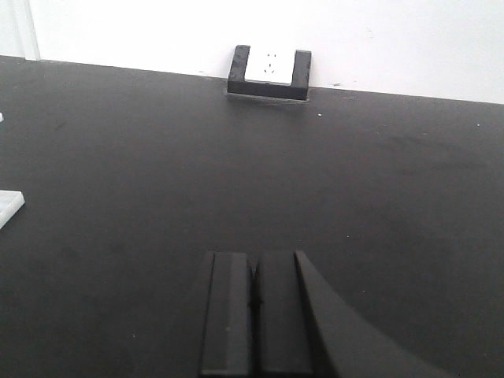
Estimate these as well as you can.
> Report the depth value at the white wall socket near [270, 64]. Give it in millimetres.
713 mm
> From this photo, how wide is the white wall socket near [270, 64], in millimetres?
84 mm
